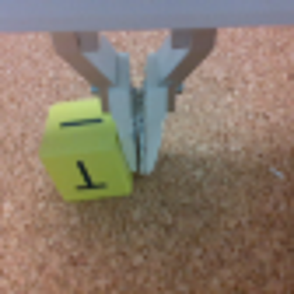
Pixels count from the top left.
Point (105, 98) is 52 mm above the table.
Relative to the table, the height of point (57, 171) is 24 mm.
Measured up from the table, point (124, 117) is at 40 mm.
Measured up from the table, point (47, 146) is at 36 mm.
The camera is 145 mm above the table.
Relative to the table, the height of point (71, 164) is 27 mm.
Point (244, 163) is 0 mm above the table.
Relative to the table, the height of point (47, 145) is 36 mm.
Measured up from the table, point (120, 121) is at 38 mm.
